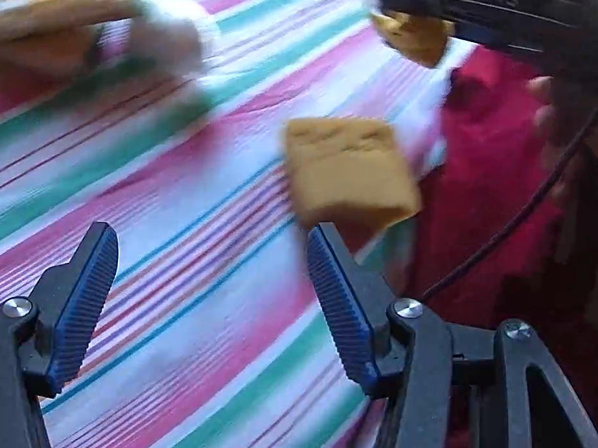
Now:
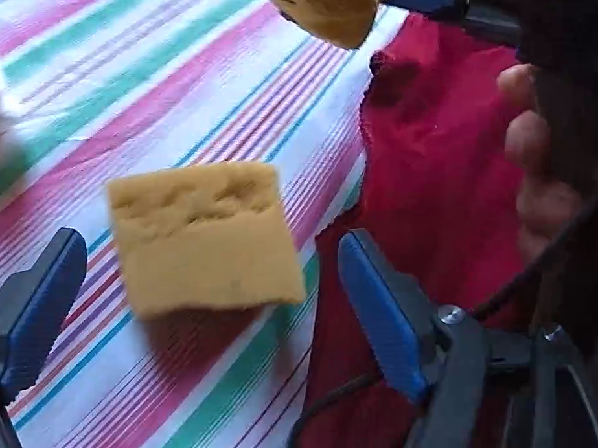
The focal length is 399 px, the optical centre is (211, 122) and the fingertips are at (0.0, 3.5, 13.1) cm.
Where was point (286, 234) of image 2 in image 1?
[403, 169]
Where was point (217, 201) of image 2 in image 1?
[361, 140]
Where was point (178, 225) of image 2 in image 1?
[337, 151]
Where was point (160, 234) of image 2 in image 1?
[326, 154]
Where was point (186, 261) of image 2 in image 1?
[343, 174]
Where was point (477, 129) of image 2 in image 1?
[524, 131]
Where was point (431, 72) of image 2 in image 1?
[492, 88]
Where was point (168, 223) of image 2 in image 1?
[331, 149]
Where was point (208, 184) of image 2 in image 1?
[354, 129]
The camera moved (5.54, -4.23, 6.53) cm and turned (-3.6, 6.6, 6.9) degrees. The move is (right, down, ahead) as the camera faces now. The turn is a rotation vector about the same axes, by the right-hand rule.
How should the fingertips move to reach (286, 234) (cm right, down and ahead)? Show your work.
Match in image 1: (403, 169)
Lens distortion: significant, but it mostly cancels in the depth
Without the rotation = (403, 169) rotated by (3.6, -6.6, -6.9) degrees = (351, 123)
Disparity in y = 123 - 234 = -111 px
Pixels from centre = 123 - 122 = 1 px
Depth = (focal length * move down - pixels from centre * move ahead) / disparity = (399 * (-4.23) - 1 * 6.53) / (-111) = (-1687.77 - 6.53) / (-111) = -1694.3 / (-111) = 15.3 cm
Right of the camera ≈ 3.0 cm
Down from the camera ≈ 4.4 cm
Offset = (right, down, depth) - fingertips = (3.0, 4.4, 15.3) - (0.0, 3.5, 13.1) = (3.0, 0.9, 2.2) cm
Would the fingertips close on that exact spot? no
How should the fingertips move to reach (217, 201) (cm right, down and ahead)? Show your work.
Match in image 1: (361, 140)
Lens distortion: small
Without the rotation = (361, 140) rotated by (3.6, -6.6, -6.9) degrees = (310, 100)
Disparity in y = 100 - 201 = -101 px
Pixels from centre = 100 - 122 = -22 px
Depth = (focal length * move down - pixels from centre * move ahead) / disparity = (399 * (-4.23) - (-22) * 6.53) / (-101) = (-1687.77 - (-143.66)) / (-101) = -1544.11 / (-101) = 15.3 cm
Right of the camera = (x - centre x) * depth / focal length = (217 - 211) * 15.3 / 399 = 0.2 cm
Down from the camera = (y - centre y) * depth / focal length = (201 - 122) * 15.3 / 399 = 3.0 cm
Offset = (right, down, depth) - fingertips = (0.2, 3.0, 15.3) - (0.0, 3.5, 13.1) = (0.2, -0.5, 2.2) cm
Would the fingertips close on that exact spot? no
